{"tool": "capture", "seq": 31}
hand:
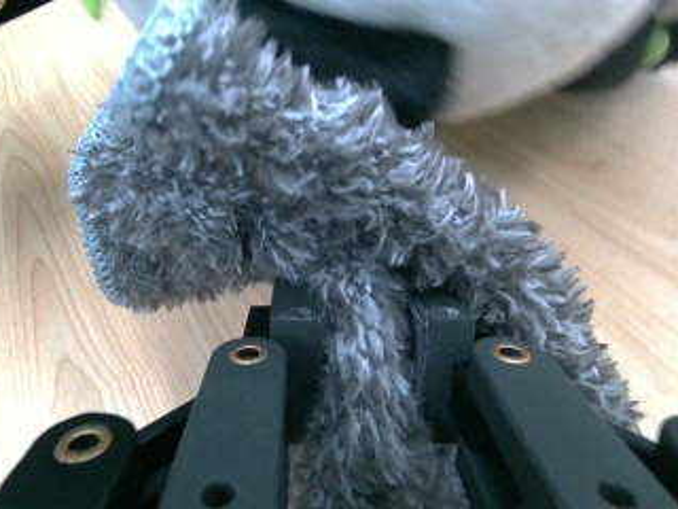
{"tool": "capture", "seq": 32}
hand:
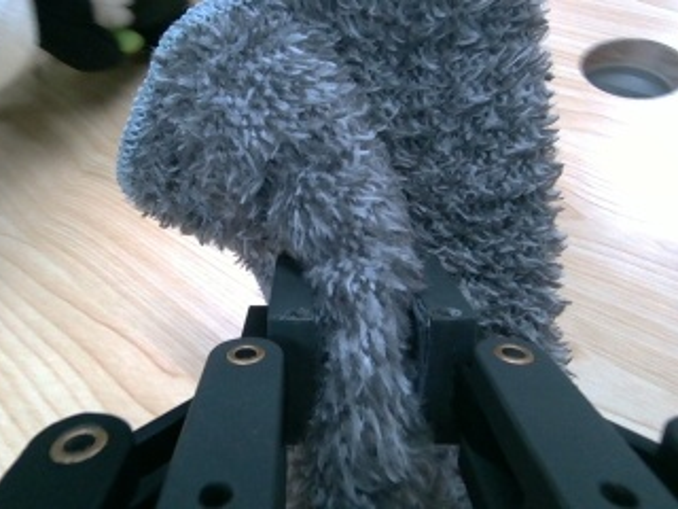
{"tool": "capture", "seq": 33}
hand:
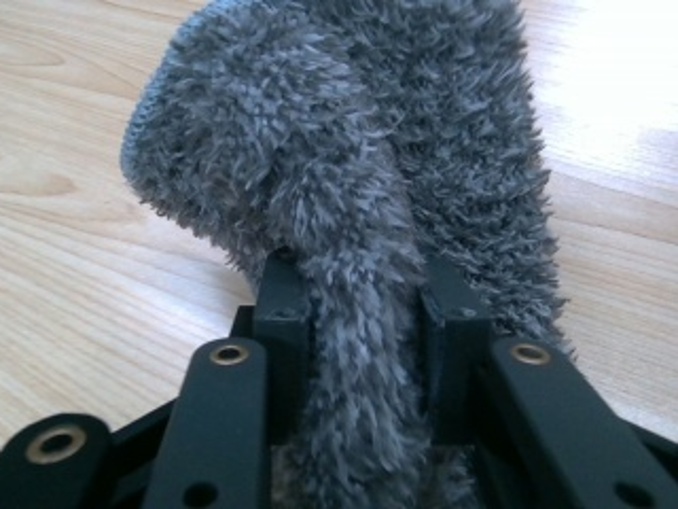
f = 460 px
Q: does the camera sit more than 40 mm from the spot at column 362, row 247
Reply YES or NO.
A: YES
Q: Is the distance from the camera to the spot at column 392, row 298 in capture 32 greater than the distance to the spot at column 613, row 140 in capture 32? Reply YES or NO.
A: NO
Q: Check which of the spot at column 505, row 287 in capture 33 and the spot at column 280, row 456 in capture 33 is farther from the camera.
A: the spot at column 505, row 287 in capture 33
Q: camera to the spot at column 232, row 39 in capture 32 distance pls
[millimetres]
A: 89 mm
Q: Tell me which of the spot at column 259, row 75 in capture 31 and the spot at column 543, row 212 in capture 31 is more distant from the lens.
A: the spot at column 543, row 212 in capture 31
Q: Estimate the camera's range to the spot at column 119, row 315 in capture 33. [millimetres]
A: 151 mm
